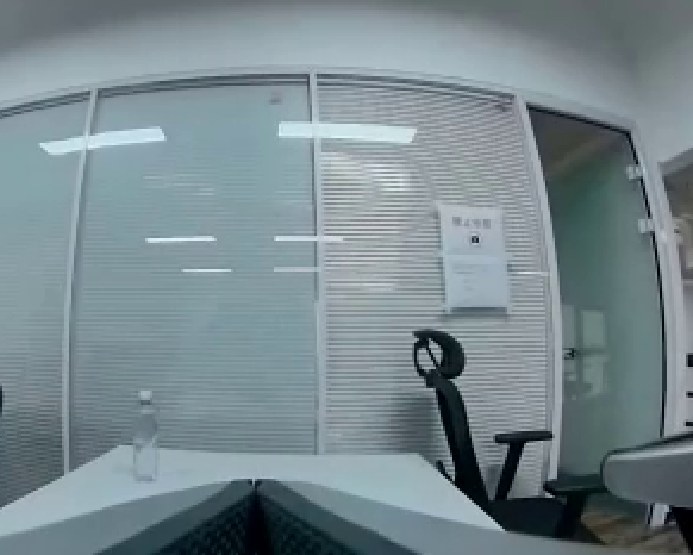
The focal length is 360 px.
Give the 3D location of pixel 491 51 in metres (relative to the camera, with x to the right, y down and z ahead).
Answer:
(0.873, -1.275, 1.922)

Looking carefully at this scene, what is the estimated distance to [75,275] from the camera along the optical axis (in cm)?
127.0

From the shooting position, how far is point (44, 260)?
4.099ft

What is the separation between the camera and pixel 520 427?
5.008ft

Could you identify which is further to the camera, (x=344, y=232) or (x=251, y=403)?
(x=344, y=232)

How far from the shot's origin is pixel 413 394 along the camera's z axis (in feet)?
4.780

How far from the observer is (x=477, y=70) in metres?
1.871

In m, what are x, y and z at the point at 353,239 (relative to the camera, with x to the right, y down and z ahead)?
(0.032, -0.160, 1.532)

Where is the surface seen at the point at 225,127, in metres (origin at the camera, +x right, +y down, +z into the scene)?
(-0.528, -0.704, 1.534)

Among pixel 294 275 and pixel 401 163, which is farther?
pixel 401 163

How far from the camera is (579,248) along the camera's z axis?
2117mm

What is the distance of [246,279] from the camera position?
141.2cm

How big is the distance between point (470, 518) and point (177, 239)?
1384 millimetres

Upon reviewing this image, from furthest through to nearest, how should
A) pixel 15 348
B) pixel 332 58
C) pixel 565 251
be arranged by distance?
pixel 565 251 → pixel 332 58 → pixel 15 348

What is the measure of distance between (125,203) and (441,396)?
4.850ft

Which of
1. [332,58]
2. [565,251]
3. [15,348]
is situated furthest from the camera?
[565,251]

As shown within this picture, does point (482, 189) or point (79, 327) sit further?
point (482, 189)

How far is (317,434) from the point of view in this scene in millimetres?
1345

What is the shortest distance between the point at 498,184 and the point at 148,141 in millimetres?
1655

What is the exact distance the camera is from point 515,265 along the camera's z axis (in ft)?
5.451

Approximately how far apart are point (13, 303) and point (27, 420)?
55.5 centimetres

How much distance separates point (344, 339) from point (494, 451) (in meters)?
0.837

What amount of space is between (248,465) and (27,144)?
188.8 cm
